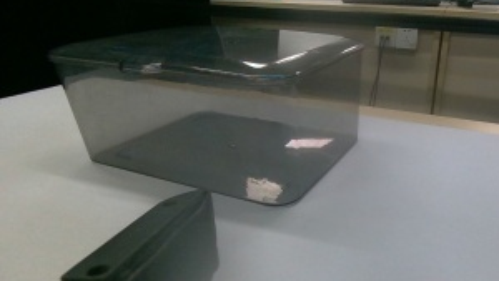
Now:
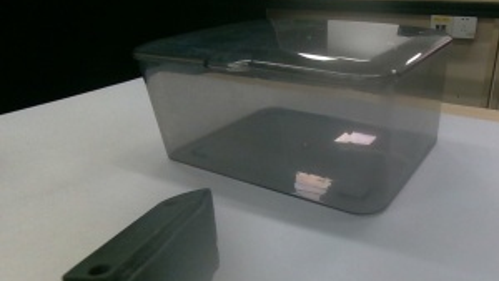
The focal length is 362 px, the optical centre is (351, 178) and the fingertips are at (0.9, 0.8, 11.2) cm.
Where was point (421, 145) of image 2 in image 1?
[339, 143]
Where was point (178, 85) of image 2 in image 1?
[99, 89]
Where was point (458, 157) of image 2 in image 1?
[378, 154]
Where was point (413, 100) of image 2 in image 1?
[325, 101]
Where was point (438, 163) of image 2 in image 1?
[357, 160]
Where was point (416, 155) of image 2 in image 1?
[335, 152]
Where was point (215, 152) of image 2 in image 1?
[139, 153]
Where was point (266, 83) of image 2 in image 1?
[188, 87]
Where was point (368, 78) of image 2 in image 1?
[272, 80]
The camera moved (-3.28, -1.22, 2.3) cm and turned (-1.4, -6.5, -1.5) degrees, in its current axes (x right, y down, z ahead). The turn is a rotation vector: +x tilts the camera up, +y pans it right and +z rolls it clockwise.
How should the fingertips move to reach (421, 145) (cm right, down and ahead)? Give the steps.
In image 1: (339, 143)
Lens distortion: small
Corrected for the turn = (339, 143) rotated by (1.4, 6.5, 1.5) degrees = (381, 134)
Disparity in x = 381 − 421 = -40 px
Pixels from centre = 381 − 351 = 30 px
Depth = (focal length × move right − pixels from centre × move ahead) / disparity = (362 × (-3.28) − 30 × 2.3) / (-40) = (-1187.36 − 69) / (-40) = -1256.36 / (-40) = 31.4 cm
Right of the camera = (x − centre x) × depth / focal length = (421 − 351) × 31.4 / 362 = 6.1 cm
Down from the camera = (y − centre y) × depth / focal length = (145 − 178) × 31.4 / 362 = -2.9 cm
Offset = (right, down, depth) − fingertips = (6.1, -2.9, 31.4) − (0.9, 0.8, 11.2) = (5.2, -3.7, 20.2) cm
If I closed now, would that point be between the fingertips? no
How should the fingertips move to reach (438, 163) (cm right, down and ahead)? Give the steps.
In image 1: (357, 160)
Lens distortion: small
Corrected for the turn = (357, 160) rotated by (1.4, 6.5, 1.5) degrees = (399, 152)
Disparity in x = 399 − 438 = -39 px
Pixels from centre = 399 − 351 = 48 px
Depth = (focal length × move right − pixels from centre × move ahead) / disparity = (362 × (-3.28) − 48 × 2.3) / (-39) = (-1187.36 − 110.4) / (-39) = -1297.76 / (-39) = 33.3 cm
Right of the camera = (x − centre x) × depth / focal length = (438 − 351) × 33.3 / 362 = 8.0 cm
Down from the camera = (y − centre y) × depth / focal length = (163 − 178) × 33.3 / 362 = -1.4 cm
Offset = (right, down, depth) − fingertips = (8.0, -1.4, 33.3) − (0.9, 0.8, 11.2) = (7.1, -2.2, 22.1) cm
If I closed now, would that point be between the fingertips? no
